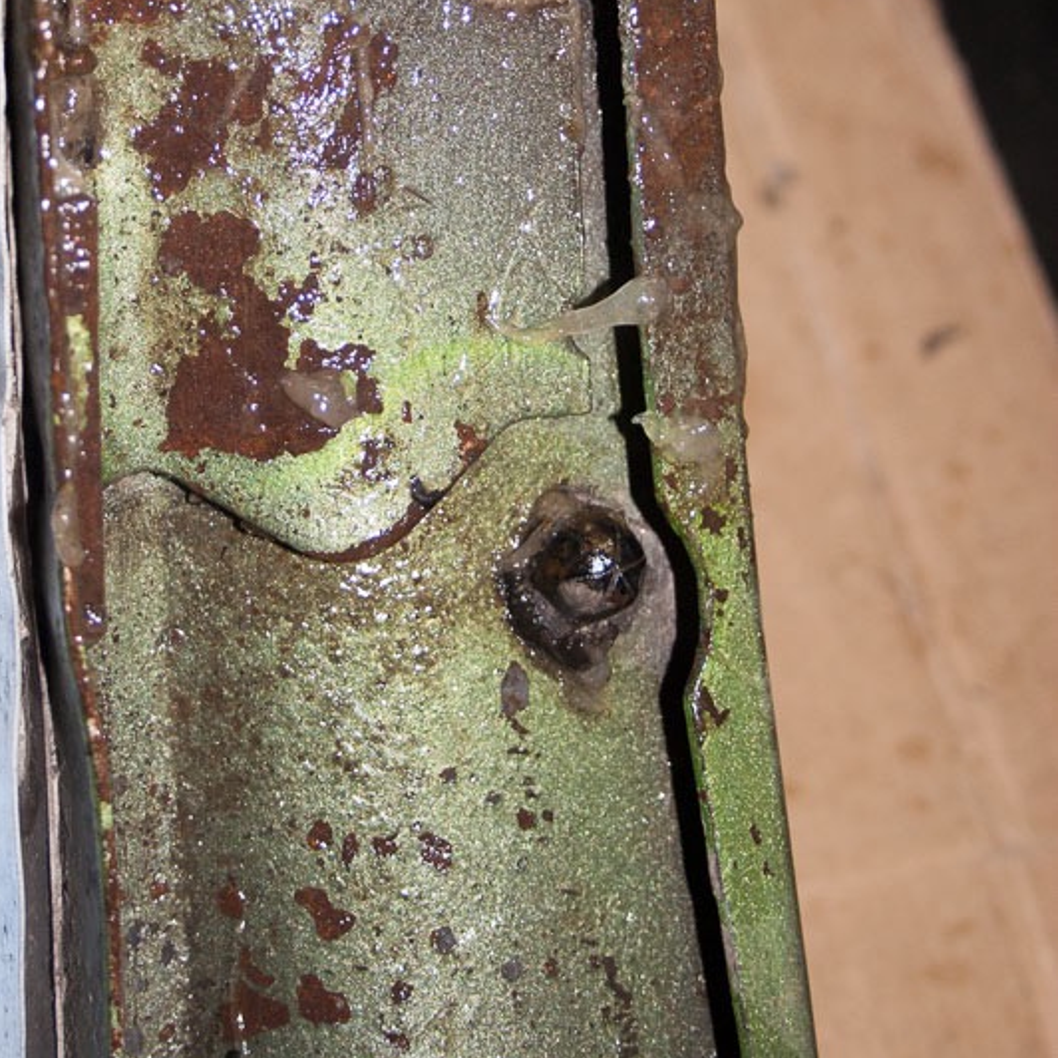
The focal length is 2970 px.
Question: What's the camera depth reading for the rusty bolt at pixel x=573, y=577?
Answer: 26.6 centimetres

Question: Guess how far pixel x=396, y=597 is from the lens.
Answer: 26.7 centimetres

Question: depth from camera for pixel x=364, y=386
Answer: 26.5 centimetres

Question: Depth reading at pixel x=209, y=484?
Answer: 26.2 centimetres

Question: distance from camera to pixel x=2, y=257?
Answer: 25.1 centimetres

